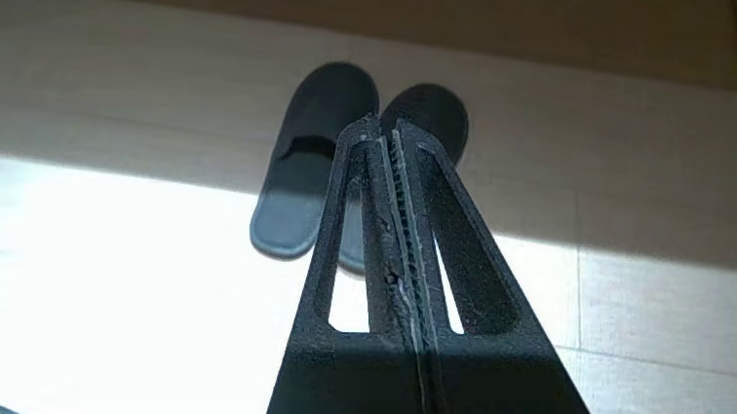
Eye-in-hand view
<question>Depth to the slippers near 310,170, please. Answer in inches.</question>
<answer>29.6 in</answer>
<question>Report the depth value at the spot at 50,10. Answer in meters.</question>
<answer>0.838 m</answer>
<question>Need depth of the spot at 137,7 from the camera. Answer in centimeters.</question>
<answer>85.2 cm</answer>
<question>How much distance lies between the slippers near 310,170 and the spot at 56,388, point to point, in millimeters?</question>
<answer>359 mm</answer>
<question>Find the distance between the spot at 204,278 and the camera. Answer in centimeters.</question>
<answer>71.0 cm</answer>
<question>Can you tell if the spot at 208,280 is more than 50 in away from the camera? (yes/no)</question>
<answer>No</answer>
